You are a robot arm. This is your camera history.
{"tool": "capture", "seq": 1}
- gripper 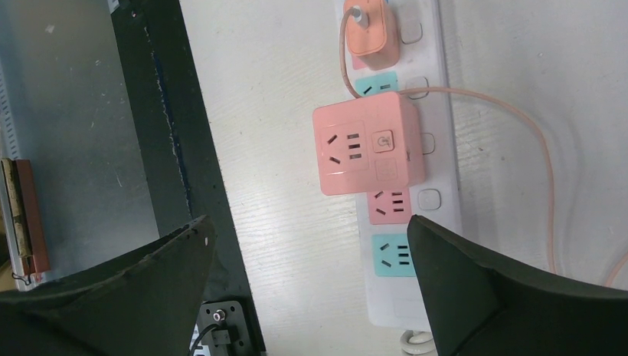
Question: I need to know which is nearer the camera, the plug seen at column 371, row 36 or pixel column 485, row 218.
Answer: the plug seen at column 371, row 36

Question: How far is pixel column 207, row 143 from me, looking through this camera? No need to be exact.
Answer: 38 centimeters

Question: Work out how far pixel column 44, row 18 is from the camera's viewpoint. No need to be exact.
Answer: 53 centimeters

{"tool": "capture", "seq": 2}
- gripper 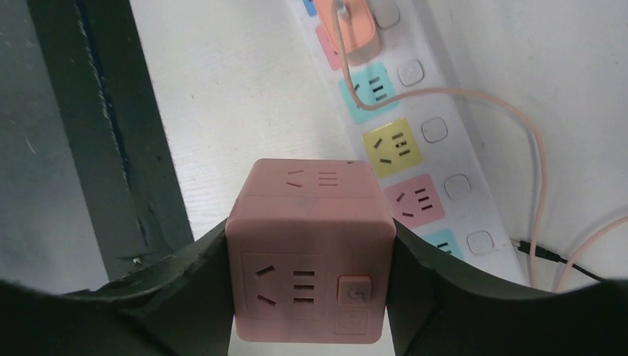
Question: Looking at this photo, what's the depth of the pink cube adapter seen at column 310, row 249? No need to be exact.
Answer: 11 centimeters

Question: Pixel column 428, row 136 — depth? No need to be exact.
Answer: 22 centimeters

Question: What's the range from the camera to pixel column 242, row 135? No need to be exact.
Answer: 29 centimeters

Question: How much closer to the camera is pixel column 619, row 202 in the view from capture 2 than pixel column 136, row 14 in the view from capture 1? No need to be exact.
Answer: 20 centimeters

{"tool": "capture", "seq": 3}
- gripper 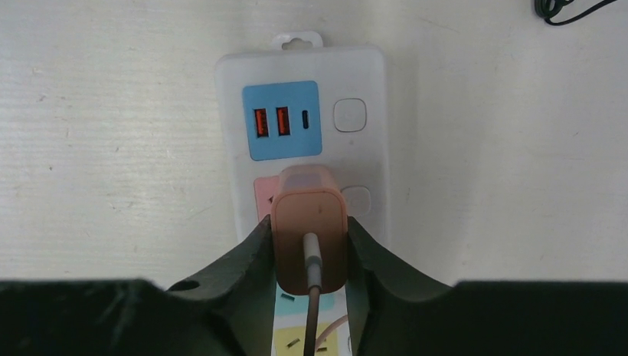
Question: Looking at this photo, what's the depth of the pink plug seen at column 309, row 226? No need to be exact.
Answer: 11 centimeters

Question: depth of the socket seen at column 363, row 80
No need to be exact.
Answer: 15 centimeters

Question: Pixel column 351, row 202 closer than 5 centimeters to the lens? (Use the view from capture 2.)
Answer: no

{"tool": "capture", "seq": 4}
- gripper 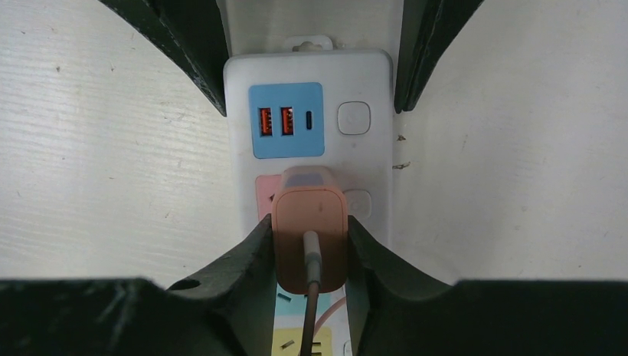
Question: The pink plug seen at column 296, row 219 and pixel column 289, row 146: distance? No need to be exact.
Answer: 5 centimeters

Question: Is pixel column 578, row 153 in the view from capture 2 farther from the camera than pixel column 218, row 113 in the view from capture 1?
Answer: no

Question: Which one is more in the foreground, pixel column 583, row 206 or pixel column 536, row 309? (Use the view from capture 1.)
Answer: pixel column 536, row 309

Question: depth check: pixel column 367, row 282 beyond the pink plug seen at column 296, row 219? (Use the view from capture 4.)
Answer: no

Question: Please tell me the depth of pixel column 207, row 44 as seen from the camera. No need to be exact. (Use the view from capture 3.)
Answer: 16 centimeters

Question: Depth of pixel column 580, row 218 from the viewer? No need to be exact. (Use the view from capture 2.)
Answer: 23 centimeters

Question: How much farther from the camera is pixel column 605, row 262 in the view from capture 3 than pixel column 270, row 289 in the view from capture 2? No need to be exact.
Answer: 9 centimeters

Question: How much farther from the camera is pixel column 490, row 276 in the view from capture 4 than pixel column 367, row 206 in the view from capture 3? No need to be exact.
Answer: 4 centimeters

